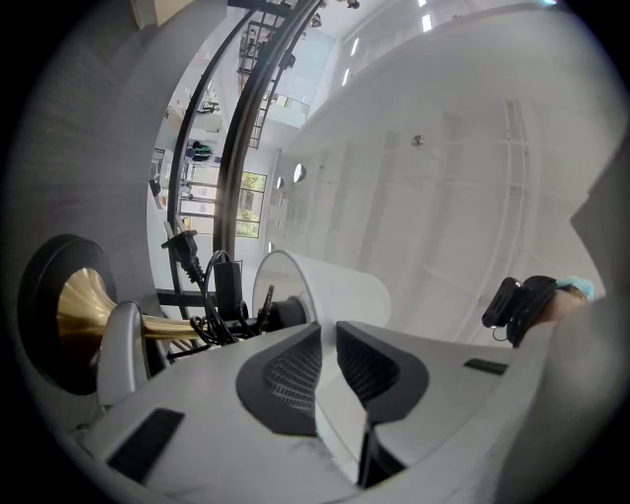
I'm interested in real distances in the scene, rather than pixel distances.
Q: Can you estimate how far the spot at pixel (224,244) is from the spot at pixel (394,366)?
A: 57.0 cm.
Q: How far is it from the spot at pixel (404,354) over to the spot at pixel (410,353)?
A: 0.4 cm.
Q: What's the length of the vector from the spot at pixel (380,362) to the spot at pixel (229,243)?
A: 57.3 cm.
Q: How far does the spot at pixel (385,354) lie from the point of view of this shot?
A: 6.0 cm.
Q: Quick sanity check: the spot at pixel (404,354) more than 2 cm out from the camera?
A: Yes.
